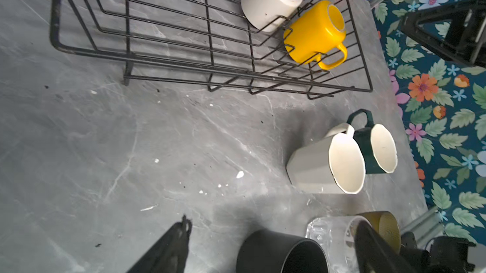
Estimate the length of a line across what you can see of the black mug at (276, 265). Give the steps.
True size: about 12.1 cm
Edge pixels: (236, 265), (327, 266)
Apparent size = sqrt((327 - 236)^2 + (266 - 265)^2) = 91 px
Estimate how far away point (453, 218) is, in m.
0.675
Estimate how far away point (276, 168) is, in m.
0.383
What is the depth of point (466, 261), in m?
0.384
